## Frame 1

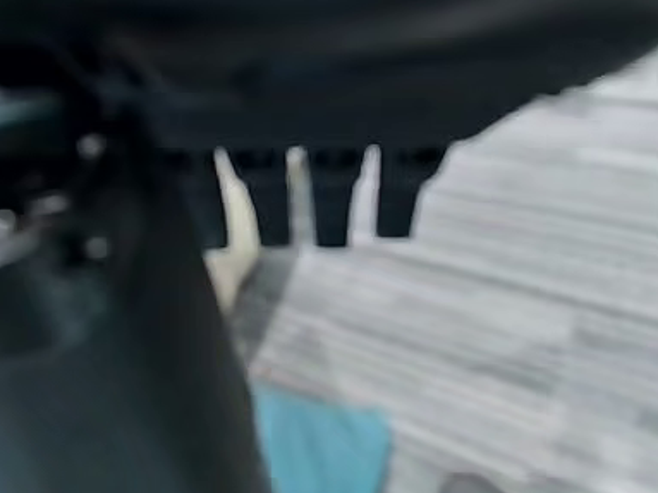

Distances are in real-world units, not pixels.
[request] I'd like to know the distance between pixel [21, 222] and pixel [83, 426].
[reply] Approximately 30 millimetres.
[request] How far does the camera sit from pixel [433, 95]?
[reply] Approximately 64 millimetres.
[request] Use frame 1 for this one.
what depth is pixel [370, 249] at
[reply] Approximately 709 millimetres.
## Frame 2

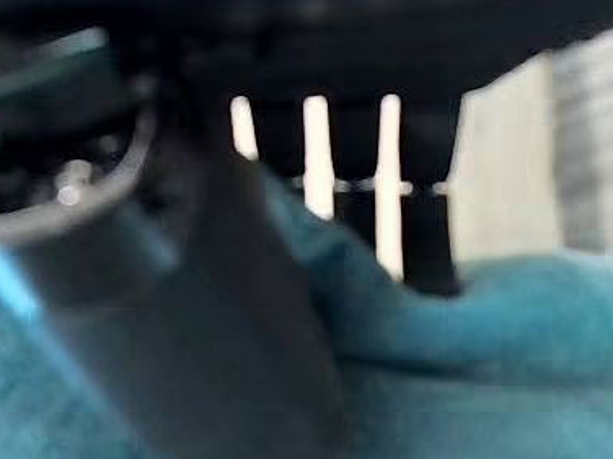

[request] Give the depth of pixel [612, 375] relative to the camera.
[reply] Approximately 104 millimetres.
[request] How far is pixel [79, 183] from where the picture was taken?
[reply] Approximately 67 millimetres.
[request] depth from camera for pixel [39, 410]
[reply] Approximately 87 millimetres.
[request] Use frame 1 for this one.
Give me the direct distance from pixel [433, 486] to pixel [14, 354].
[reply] Approximately 586 millimetres.
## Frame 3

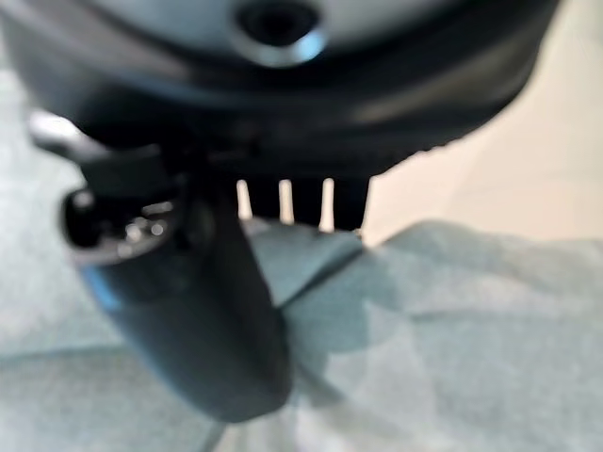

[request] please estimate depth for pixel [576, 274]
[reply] Approximately 102 millimetres.
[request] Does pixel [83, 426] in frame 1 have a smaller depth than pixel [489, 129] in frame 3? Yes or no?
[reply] Yes.
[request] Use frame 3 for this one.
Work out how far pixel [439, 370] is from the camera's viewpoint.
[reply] Approximately 108 millimetres.
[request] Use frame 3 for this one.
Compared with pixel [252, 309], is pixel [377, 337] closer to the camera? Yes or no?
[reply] No.
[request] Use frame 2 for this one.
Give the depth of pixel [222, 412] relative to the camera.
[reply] Approximately 87 millimetres.
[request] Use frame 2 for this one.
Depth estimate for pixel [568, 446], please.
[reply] Approximately 104 millimetres.
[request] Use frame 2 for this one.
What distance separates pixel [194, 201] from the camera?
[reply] Approximately 68 millimetres.
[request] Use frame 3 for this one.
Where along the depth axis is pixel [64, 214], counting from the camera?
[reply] Approximately 61 millimetres.
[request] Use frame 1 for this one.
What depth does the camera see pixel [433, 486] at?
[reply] Approximately 569 millimetres.
